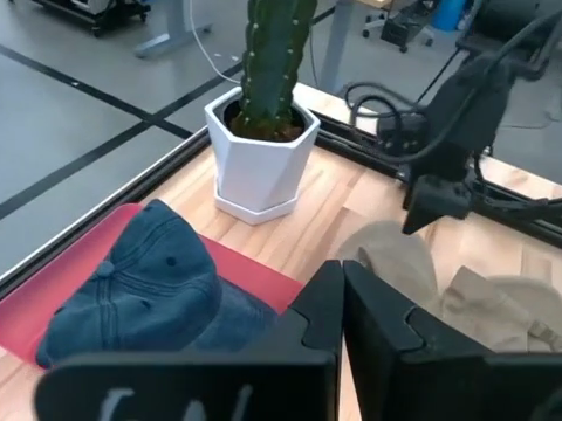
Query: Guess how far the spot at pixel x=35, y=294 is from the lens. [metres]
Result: 0.381 m
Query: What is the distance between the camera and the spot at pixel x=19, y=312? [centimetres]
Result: 36.4 cm
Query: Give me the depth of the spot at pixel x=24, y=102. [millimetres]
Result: 2188 mm
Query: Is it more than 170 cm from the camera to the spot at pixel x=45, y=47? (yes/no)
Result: yes
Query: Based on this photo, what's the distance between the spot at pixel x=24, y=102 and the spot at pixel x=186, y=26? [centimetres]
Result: 124.7 cm
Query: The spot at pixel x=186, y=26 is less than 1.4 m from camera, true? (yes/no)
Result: no
